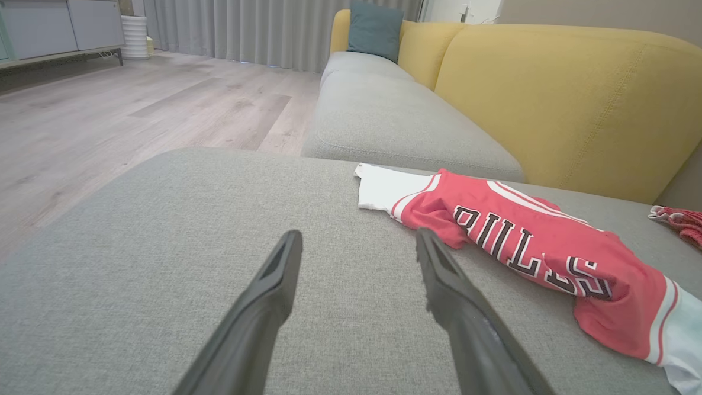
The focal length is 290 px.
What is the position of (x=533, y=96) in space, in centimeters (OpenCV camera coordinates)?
(50.6, -28.0, 79.3)

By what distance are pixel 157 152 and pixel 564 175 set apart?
1.435m

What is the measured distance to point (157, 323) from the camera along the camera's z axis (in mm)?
200

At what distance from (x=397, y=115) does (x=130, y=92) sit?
191.6cm

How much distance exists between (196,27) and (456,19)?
2809mm

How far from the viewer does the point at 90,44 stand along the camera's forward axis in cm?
211.9

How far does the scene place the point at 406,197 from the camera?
0.340 m

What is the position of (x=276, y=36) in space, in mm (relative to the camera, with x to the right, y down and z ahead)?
(-855, -1839, 3372)

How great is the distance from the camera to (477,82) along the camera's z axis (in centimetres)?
112.5

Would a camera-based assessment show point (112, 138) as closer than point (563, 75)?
No

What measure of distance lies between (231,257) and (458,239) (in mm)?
221

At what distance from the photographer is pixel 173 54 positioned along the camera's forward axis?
3.284m

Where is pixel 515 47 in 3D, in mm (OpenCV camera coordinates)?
(531, -485, 928)

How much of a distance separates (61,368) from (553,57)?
1.037 meters

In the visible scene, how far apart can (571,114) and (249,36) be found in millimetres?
3572

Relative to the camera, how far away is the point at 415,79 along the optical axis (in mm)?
1934

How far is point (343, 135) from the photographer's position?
2.253 ft

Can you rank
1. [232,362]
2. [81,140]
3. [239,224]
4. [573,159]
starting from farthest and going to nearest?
[81,140]
[573,159]
[239,224]
[232,362]

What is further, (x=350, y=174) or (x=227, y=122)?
(x=227, y=122)

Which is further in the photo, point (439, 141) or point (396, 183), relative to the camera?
point (439, 141)

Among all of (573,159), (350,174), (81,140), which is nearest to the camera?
(350,174)

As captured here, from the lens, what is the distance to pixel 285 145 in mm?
1477

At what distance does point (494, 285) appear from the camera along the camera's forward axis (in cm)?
26.5
